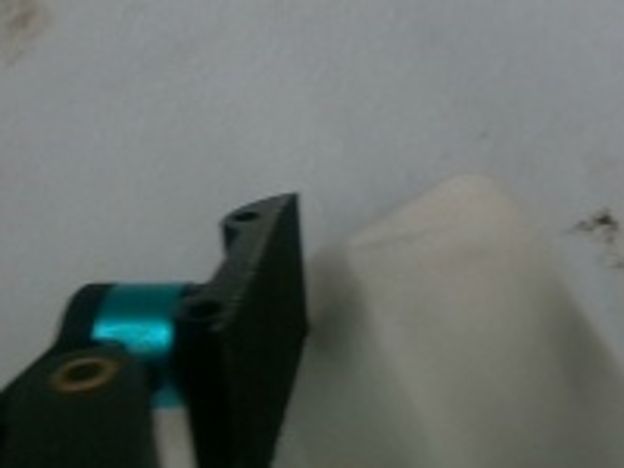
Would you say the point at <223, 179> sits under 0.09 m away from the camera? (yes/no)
no
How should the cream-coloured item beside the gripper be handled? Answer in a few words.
Grip it gently by an edge
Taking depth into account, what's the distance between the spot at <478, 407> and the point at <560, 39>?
0.086 m or so.
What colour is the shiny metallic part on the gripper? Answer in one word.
Teal
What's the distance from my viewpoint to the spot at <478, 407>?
I'd say 0.116 m.
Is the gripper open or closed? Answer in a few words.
Can't tell from this view
